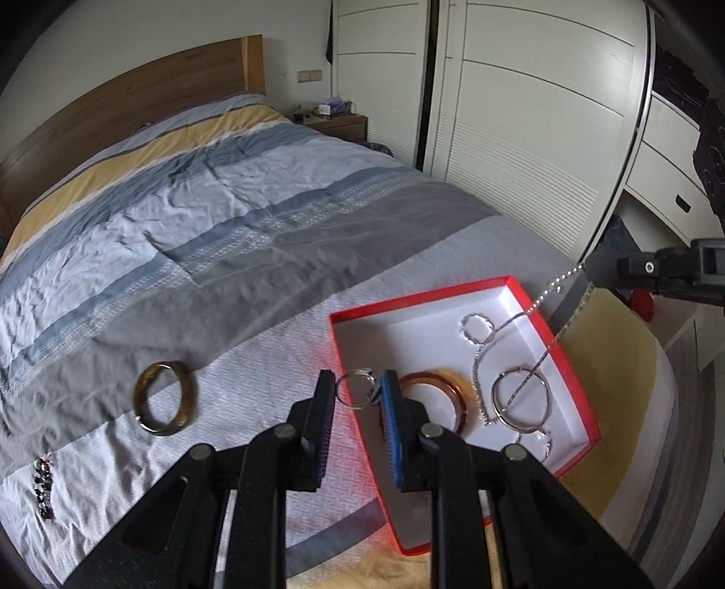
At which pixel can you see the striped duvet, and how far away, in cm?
[226, 253], 35.3 cm

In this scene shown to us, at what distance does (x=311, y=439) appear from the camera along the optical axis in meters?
0.07

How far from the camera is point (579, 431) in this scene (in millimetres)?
185

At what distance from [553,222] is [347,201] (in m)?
0.88

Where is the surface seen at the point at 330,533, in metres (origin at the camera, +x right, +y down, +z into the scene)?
(-0.021, 0.169, 0.153)

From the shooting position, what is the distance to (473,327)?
0.28 m

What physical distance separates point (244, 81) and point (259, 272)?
4.885ft

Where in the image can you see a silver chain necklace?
[541,357]

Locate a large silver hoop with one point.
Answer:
(520, 399)

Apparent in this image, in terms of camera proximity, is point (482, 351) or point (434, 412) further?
point (482, 351)

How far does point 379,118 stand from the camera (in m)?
1.31

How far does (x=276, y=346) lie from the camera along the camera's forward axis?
255 millimetres

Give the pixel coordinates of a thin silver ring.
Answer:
(356, 388)

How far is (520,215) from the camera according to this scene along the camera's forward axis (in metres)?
0.97

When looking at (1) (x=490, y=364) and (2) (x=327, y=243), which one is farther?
(2) (x=327, y=243)

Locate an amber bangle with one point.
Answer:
(436, 382)

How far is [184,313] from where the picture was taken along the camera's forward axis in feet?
0.92

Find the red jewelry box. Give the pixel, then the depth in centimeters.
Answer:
(562, 371), 21.4 centimeters

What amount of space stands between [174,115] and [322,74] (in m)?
1.01

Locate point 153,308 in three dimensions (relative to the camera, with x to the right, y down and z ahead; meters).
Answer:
(-0.262, 0.004, 0.285)

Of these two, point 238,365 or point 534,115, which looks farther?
point 534,115

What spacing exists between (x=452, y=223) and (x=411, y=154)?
1.11 m

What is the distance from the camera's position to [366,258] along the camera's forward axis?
33.9 cm
